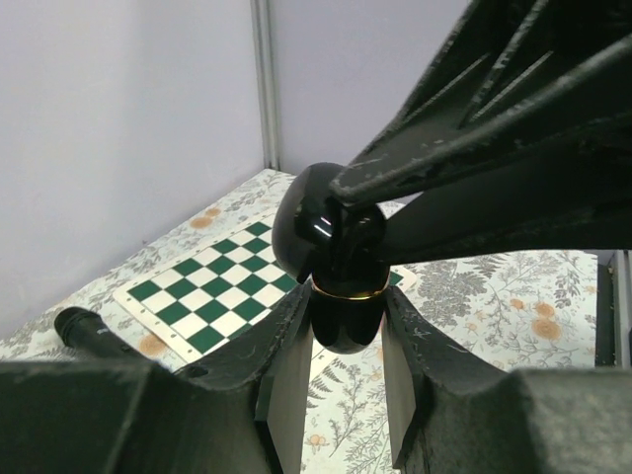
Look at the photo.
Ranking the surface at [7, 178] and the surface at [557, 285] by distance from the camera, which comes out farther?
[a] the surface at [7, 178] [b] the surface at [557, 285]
b
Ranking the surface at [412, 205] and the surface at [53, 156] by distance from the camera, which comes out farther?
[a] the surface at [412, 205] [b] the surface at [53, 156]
b
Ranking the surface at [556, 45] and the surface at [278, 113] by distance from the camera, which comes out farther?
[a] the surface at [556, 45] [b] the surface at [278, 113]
b
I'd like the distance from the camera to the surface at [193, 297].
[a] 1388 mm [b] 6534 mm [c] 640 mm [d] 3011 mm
c
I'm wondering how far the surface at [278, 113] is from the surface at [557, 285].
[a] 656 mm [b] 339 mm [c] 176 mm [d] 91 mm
a
